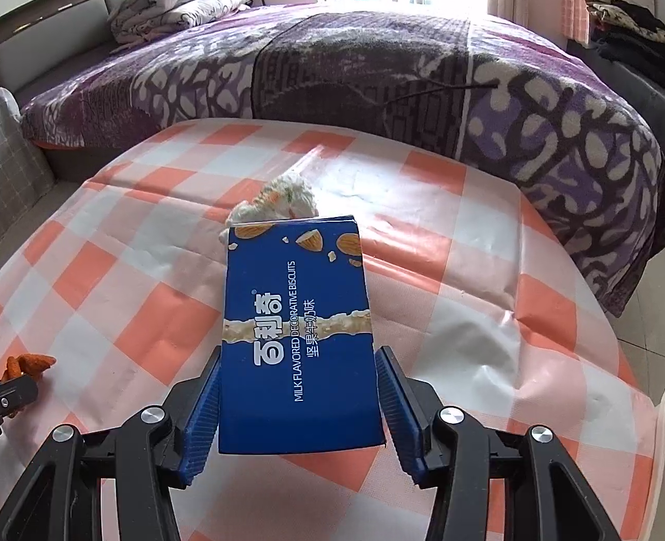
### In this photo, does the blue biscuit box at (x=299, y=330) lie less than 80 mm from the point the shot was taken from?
No

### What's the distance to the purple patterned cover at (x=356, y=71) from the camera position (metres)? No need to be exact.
~0.30 m

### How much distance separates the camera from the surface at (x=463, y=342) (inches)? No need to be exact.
~6 in

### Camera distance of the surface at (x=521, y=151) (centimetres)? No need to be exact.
~27 cm

